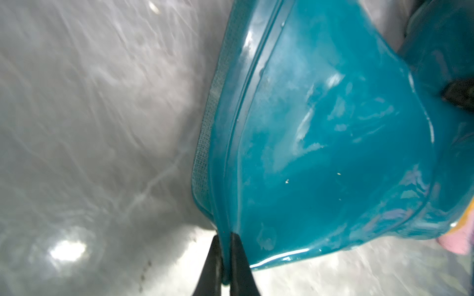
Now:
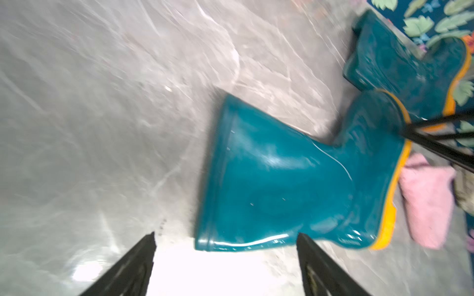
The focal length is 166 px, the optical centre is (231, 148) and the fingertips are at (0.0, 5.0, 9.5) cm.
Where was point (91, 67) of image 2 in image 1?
out of view
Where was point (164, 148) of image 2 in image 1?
[145, 130]
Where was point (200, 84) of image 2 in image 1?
[214, 7]
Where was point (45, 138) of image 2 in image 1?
out of view
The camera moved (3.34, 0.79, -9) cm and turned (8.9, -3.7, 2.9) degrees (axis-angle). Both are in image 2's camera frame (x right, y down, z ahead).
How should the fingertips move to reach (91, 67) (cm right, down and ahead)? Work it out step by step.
Match in image 1: out of view, so can't triangulate
Depth ≈ 17.5 cm
Right of the camera ≈ -14.8 cm
Down from the camera ≈ -8.0 cm
Offset = (right, down, depth) − fingertips = (-14.8, -8.0, 17.5) − (0.0, 5.0, 9.5) = (-14.8, -13.0, 8.0) cm
Would closing now pinch that exact spot? no
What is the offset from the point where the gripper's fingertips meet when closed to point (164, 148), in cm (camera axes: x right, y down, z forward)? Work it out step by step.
Match in image 1: (145, 130)
Lens distortion: small
With the camera's turn undone = (145, 130) rotated by (-8.9, 3.7, -2.9) degrees = (158, 160)
Shift in y = 160 − 148 = 12 px
Pixels from centre = 160 − 148 = 12 px
Depth = (focal length × move down − pixels from centre × move ahead) / shift = (166 × 0.79 − 12 × (-9)) / 12 = (131.14 − (-108)) / 12 = 239.14 / 12 = 19.9 cm
Right of the camera = (x − centre x) × depth / focal length = (164 − 231) × 19.9 / 166 = -8.0 cm
Down from the camera = (y − centre y) × depth / focal length = (148 − 148) × 19.9 / 166 = 0.0 cm
Offset = (right, down, depth) − fingertips = (-8.0, 0.0, 19.9) − (0.0, 5.0, 9.5) = (-8.0, -5.0, 10.4) cm
Would closing now pinch that exact spot? no
